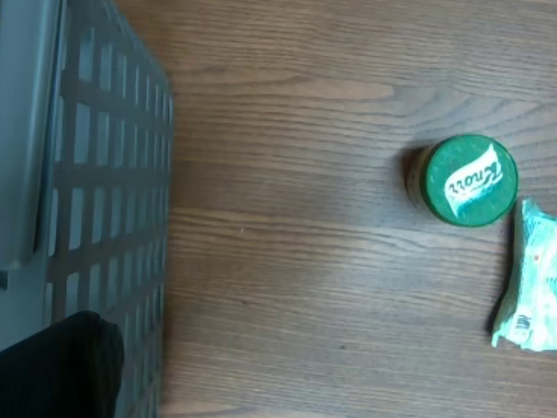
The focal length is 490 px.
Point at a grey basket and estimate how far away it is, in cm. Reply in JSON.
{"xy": [15, 97], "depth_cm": 14.8}
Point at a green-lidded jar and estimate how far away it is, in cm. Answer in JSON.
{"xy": [462, 176], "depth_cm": 33.6}
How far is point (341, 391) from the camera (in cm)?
41.6
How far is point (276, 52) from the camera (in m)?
0.425
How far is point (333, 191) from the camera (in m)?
0.422
